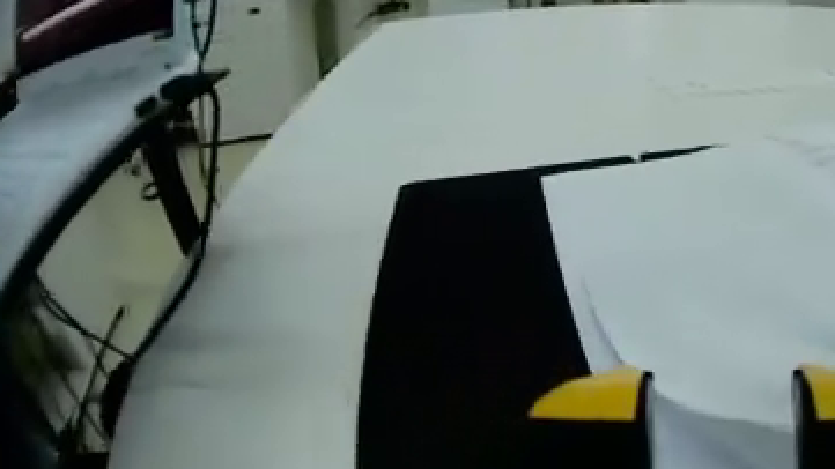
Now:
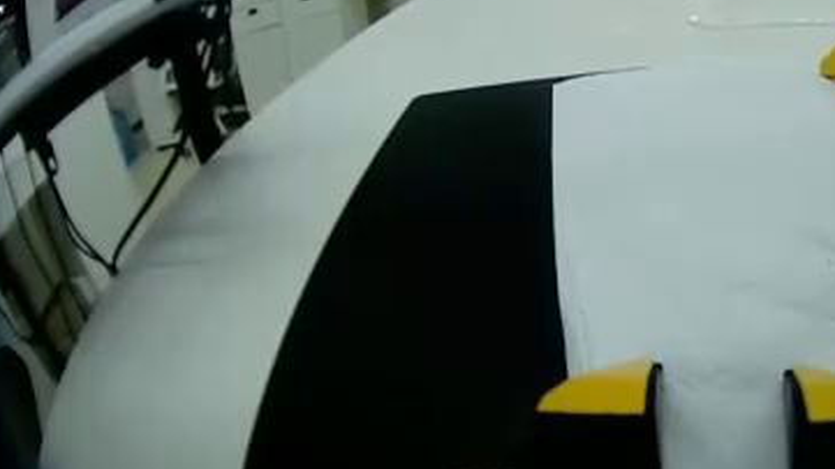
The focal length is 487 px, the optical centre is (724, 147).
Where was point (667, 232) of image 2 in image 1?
[691, 355]
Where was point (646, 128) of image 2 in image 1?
[647, 236]
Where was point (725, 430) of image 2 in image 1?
out of view
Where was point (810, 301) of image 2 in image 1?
hidden
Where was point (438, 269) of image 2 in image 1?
[494, 400]
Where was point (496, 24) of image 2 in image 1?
[464, 81]
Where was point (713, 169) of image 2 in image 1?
[717, 286]
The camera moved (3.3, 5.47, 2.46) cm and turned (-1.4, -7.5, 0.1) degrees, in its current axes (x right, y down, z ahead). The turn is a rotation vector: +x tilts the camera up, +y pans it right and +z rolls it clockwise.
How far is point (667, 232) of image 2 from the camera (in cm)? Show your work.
Match in image 1: (691, 355)
Lens distortion: too large to triangulate
Estimated depth ≈ 17.6 cm
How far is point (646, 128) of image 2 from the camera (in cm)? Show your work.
Match in image 1: (647, 236)
Lens distortion: small
With the camera's turn undone = (647, 236) rotated by (1.4, 7.5, -0.1) degrees = (712, 223)
Disparity in y = 223 - 128 = 95 px
Pixels from centre = 223 - 147 = 76 px
Depth = (focal length · move down - pixels from centre · move ahead) / disparity = (487 · 5.47 - 76 · 2.46) / 95 = (2663.89 - 186.96) / 95 = 2476.93 / 95 = 26.1 cm
